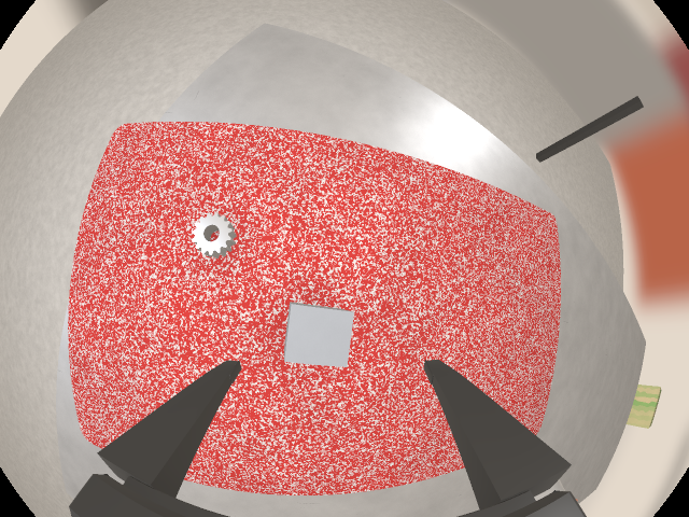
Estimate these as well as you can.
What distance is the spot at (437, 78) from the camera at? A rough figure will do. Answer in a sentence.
In this image, the depth of the spot at (437, 78) is roughly 156 cm.

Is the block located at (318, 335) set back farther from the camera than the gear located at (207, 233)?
no

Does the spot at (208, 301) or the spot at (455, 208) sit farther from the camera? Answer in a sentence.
Checking the spot at (208, 301) against the spot at (455, 208), the farther from the camera turns out to be the spot at (455, 208).

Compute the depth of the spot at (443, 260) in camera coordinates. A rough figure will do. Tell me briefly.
The spot at (443, 260) is at a depth of 24 cm.

